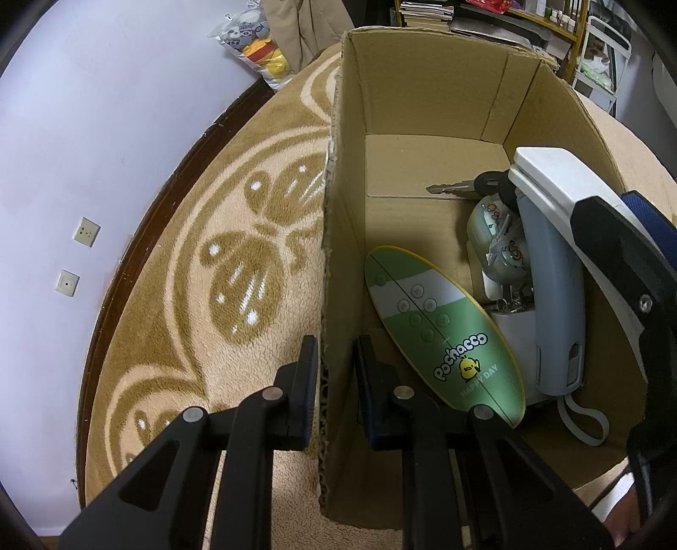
distance from camera to the cardboard box seen at column 427, row 85? (in cm) Round it. Don't use digits.
Answer:
fifteen centimetres
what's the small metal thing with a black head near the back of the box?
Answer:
A key
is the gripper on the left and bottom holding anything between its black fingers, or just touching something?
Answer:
No object held; a box wall is between the fingers
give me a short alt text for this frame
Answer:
Gripper over an open box of small household items
